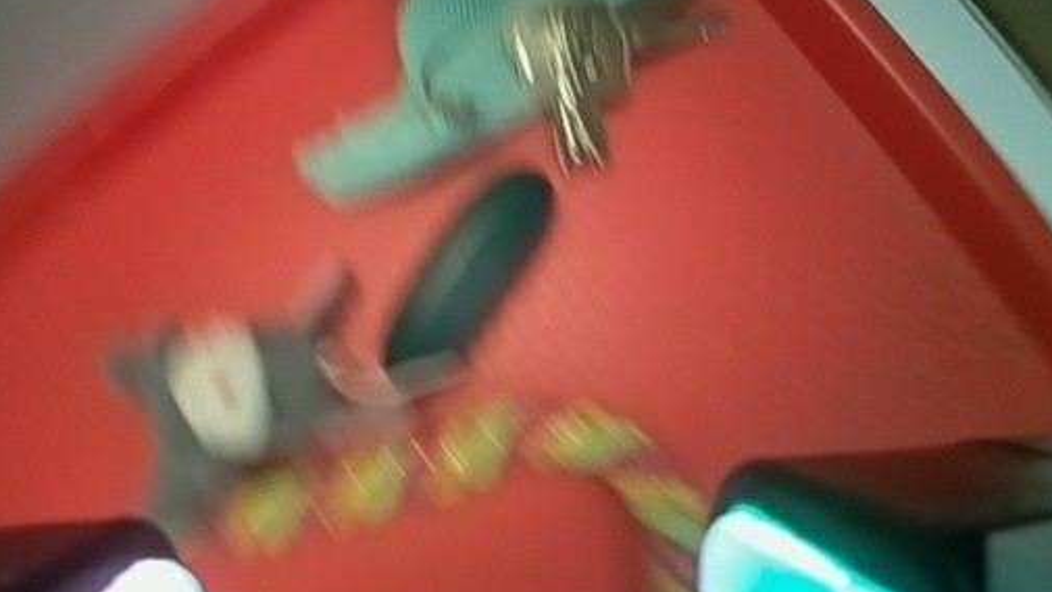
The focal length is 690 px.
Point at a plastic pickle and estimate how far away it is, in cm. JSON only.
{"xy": [469, 265], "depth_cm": 20.6}
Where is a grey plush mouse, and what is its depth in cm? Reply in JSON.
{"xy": [232, 397], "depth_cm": 19.9}
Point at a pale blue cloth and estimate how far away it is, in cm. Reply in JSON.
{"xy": [544, 1], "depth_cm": 20.8}
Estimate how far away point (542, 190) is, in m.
0.209
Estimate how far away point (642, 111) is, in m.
0.214
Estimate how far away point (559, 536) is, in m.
0.210
